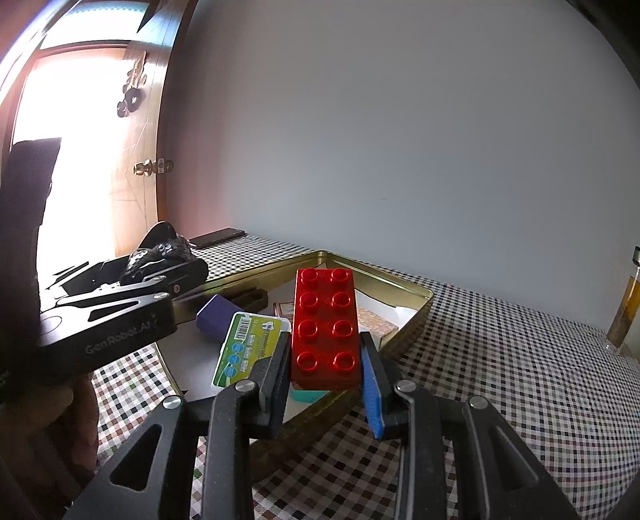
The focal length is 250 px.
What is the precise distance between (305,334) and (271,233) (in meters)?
0.526

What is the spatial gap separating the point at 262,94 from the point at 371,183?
37.0 cm

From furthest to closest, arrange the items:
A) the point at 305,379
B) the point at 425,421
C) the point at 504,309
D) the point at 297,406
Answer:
1. the point at 504,309
2. the point at 297,406
3. the point at 305,379
4. the point at 425,421

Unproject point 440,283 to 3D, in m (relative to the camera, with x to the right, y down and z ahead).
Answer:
(0.222, 0.010, 0.429)

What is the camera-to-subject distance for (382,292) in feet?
1.059

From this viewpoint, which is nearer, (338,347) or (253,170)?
(338,347)

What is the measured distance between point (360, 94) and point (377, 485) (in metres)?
0.553

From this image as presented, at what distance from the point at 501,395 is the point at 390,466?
0.468 feet

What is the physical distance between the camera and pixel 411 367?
222 mm

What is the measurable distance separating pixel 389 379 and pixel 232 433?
5.6 centimetres

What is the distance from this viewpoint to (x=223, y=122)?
22.21 inches

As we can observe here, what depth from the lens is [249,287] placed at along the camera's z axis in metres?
0.301

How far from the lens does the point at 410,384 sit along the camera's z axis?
0.077 meters

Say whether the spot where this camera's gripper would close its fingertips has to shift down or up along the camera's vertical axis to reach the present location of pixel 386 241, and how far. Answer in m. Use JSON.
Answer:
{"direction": "up", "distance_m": 0.108}

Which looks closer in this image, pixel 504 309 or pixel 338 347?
pixel 338 347

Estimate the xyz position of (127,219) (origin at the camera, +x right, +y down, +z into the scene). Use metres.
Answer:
(-0.831, -0.254, 0.786)

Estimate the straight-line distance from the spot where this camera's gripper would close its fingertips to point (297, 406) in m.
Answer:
0.075

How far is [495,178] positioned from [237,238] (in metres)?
0.597

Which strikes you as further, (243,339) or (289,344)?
(243,339)

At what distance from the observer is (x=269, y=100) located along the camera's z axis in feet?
1.550

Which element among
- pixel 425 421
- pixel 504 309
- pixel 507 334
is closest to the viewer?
pixel 425 421

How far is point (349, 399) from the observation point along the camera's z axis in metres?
0.162

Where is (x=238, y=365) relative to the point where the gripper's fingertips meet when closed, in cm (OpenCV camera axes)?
(-6.2, 2.6, 3.3)

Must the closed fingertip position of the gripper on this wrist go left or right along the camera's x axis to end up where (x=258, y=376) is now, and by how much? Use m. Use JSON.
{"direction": "left", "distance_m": 0.025}

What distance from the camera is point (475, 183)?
1.153 feet

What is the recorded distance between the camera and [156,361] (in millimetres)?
189

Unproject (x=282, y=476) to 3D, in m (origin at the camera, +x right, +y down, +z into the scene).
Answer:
(-0.025, 0.123, 0.116)
